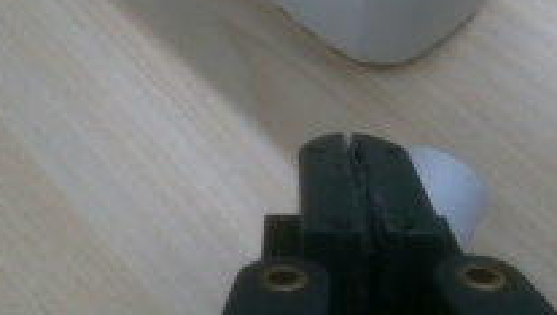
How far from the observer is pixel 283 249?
8.4 cm

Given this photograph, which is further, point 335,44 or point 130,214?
point 335,44

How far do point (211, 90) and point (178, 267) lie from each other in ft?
0.177

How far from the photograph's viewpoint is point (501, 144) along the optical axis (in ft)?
0.550

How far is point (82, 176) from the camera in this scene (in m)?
0.157

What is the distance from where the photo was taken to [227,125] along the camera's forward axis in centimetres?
16.6

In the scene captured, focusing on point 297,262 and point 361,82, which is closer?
point 297,262

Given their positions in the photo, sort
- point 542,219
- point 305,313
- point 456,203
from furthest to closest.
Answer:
point 542,219
point 456,203
point 305,313

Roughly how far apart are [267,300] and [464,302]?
0.022 meters

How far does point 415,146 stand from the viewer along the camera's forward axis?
0.542 feet

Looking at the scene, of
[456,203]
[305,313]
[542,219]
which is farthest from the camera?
[542,219]

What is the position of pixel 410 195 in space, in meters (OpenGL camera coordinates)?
(0.019, -0.005, -0.085)

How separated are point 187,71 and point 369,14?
0.056m

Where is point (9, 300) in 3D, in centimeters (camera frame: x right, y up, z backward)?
(-6.4, -3.4, -14.1)

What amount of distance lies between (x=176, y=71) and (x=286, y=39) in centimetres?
3.6

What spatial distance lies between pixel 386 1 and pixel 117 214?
0.291ft

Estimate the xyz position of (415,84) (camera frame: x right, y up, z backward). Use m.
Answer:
(0.042, 0.022, -0.176)

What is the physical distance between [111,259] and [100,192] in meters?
0.019

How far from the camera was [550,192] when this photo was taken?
16.1cm

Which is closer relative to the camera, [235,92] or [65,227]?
[65,227]

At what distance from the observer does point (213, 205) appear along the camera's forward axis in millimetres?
154

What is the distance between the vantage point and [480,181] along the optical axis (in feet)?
0.501

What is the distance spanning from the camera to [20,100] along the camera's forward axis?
0.167 meters
